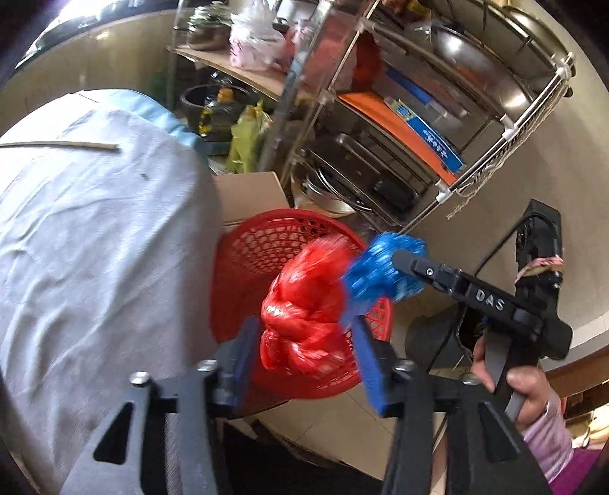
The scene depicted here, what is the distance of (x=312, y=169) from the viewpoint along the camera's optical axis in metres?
0.535

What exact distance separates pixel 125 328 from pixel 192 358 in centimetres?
6.0

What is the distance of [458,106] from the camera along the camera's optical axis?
367mm

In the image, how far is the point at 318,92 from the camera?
1.286ft

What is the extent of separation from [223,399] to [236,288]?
11.13 inches

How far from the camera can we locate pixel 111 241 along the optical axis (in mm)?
160

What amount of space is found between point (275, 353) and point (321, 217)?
203 millimetres

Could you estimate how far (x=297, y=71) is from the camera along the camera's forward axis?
1.124ft

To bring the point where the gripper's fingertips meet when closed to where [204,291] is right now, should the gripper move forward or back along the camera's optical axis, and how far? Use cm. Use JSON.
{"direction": "forward", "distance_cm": 5.3}

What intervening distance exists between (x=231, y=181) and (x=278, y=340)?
0.383 m

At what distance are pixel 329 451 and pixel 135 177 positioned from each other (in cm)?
94.3

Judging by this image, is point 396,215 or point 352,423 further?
point 352,423

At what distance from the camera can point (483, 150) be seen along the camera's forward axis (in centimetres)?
51.5

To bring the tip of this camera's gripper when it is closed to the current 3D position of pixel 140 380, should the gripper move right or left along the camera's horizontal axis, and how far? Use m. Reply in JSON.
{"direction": "left", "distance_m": 0.057}

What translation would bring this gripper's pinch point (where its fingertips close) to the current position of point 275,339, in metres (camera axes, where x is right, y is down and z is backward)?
(-0.024, 0.032, -0.064)

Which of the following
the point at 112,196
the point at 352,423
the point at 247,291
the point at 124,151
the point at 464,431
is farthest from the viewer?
the point at 352,423

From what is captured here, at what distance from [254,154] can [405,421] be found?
700mm

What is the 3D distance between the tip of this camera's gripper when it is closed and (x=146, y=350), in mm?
123

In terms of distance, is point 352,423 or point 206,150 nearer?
point 206,150

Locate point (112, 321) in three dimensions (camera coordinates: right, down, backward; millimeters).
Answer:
(-152, 47, -135)

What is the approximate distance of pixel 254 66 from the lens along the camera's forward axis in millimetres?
428

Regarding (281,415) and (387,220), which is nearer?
(387,220)

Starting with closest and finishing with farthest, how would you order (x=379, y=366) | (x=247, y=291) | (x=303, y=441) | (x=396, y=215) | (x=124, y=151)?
(x=379, y=366), (x=124, y=151), (x=247, y=291), (x=396, y=215), (x=303, y=441)

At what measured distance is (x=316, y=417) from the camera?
69.4 centimetres

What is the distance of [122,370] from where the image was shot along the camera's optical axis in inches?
4.84

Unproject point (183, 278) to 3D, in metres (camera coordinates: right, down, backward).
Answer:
(-0.098, 0.013, -0.172)

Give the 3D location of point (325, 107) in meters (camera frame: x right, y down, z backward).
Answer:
(0.046, -0.329, -0.421)
